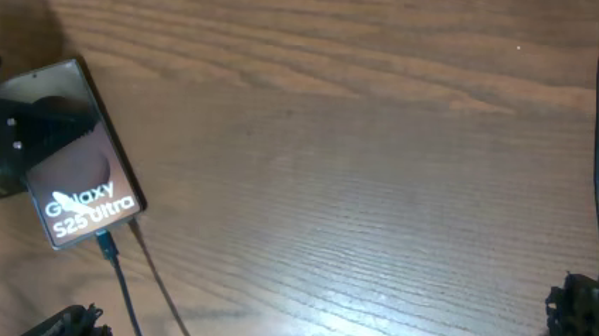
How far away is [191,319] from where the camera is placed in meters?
0.395

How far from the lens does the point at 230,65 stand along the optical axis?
0.378 metres

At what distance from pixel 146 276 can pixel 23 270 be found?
15.5 cm

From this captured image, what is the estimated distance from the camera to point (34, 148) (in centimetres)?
37.7

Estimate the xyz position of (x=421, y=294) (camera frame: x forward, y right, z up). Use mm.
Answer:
(323, 86, -89)

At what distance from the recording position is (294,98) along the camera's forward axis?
1.170 ft

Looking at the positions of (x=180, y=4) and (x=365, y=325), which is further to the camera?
(x=180, y=4)

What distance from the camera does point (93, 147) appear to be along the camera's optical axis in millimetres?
409

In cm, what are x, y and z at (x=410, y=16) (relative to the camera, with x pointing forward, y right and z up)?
(32.3, 7.9, 10.8)

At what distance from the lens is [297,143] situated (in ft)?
1.170

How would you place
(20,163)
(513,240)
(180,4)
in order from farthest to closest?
1. (180,4)
2. (20,163)
3. (513,240)

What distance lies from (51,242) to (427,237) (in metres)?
0.311

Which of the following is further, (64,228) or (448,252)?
(64,228)

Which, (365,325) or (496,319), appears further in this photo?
(365,325)

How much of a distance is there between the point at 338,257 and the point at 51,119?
0.263 metres

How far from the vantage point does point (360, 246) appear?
339 mm

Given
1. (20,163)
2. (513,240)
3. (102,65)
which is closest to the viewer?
(513,240)

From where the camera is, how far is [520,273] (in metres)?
0.299

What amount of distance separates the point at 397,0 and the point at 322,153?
0.405 ft

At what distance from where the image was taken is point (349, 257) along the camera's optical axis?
34.2 cm

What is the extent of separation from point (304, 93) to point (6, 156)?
0.784 feet

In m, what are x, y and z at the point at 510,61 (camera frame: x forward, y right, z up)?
(0.299, 0.140, 0.071)

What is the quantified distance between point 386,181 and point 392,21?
0.115 meters
